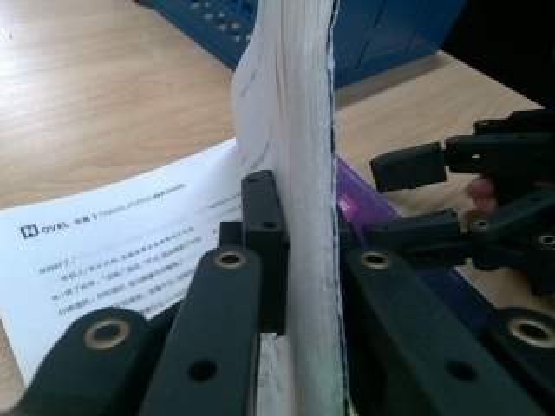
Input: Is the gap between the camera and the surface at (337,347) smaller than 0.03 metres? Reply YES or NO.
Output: NO
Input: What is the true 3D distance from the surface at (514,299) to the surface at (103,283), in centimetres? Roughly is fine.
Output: Around 21 centimetres, point to point.
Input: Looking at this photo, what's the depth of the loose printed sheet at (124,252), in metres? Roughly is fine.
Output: About 0.17 metres.
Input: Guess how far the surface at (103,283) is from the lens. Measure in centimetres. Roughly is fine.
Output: The camera is 16 centimetres from the surface at (103,283).
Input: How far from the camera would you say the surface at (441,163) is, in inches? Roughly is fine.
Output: Depth: 9 inches.
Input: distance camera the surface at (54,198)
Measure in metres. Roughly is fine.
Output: The depth is 0.18 metres.
